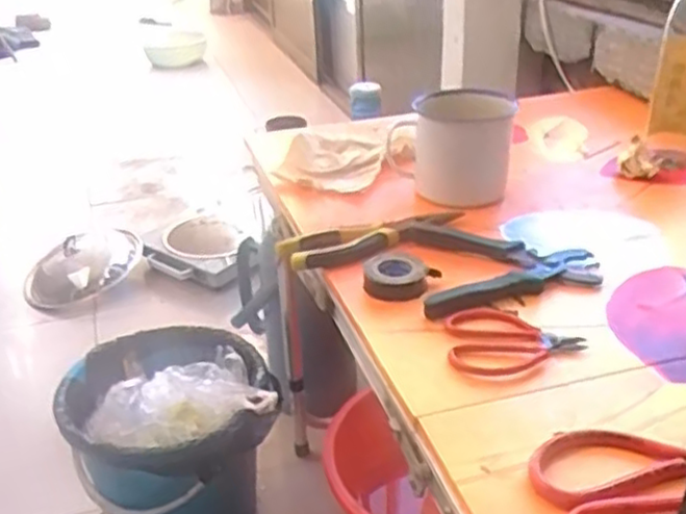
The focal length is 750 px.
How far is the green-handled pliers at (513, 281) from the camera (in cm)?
67.5
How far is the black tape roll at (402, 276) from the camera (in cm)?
65.6
